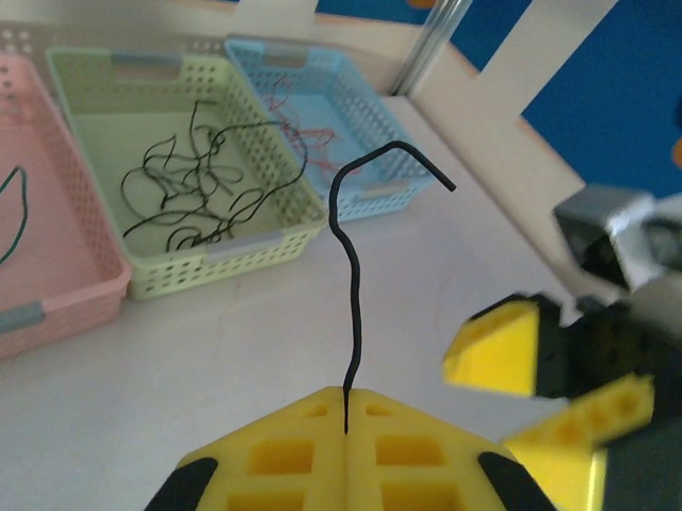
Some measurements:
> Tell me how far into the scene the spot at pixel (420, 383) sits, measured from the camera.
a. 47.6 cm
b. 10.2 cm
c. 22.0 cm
a
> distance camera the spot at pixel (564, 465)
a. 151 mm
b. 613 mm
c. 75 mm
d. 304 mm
a
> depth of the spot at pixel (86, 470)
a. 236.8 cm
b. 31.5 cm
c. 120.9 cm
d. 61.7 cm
b
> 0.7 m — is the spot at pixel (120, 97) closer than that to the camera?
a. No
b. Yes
b
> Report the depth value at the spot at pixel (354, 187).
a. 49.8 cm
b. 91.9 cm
a
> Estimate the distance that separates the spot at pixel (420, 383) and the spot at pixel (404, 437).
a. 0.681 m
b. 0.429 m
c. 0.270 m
b
